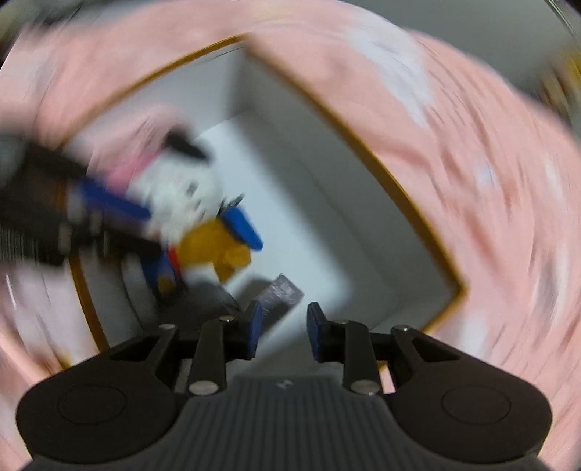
Q: Is the camera closer to pixel (414, 346) than to pixel (507, 248)? True or false?
A: true
Q: Compute the depth of pixel (333, 121) in camera coordinates. Tell me briefly.
A: About 0.193 m.
Q: Tell me how far into the scene pixel (139, 212) sits, measured from the camera. Tell me briefly.
A: Roughly 0.176 m from the viewpoint.
Q: How far does pixel (414, 346) sit from pixel (465, 411)? Tell me briefly.
A: It comes to 0.042 m.
